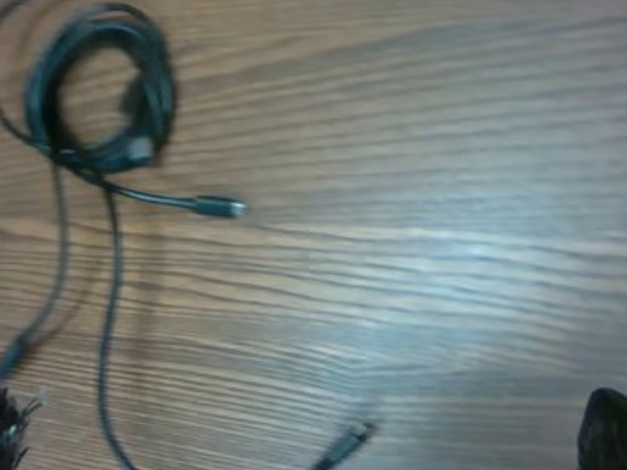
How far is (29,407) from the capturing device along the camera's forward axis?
36.6 cm

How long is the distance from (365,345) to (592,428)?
0.224 meters

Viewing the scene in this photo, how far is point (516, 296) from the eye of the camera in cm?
29.8

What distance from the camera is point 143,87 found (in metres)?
0.378

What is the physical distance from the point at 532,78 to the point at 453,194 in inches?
3.07

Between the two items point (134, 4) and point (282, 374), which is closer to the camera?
point (282, 374)

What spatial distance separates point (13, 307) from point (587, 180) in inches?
14.25

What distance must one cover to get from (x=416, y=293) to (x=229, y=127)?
0.505 ft

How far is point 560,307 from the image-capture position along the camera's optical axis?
292mm

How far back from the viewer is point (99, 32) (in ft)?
1.274

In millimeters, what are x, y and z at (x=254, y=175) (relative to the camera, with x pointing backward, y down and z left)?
(-348, -37, 36)

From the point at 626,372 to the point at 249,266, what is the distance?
204mm

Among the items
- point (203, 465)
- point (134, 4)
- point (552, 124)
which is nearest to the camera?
point (552, 124)

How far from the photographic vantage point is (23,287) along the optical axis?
0.381 m

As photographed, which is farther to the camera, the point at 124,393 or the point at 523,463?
the point at 124,393

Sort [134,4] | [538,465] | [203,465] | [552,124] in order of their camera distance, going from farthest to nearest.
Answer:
1. [134,4]
2. [203,465]
3. [552,124]
4. [538,465]

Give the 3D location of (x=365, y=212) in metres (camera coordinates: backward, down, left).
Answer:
(-0.326, -0.013, -0.030)

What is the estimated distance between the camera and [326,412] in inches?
12.43

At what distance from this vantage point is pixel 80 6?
1.332 feet

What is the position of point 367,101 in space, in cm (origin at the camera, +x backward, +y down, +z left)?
(-33.6, -8.0, -3.2)

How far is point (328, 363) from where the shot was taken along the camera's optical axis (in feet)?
1.048

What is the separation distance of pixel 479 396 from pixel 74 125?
311mm

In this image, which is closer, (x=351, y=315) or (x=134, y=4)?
(x=351, y=315)
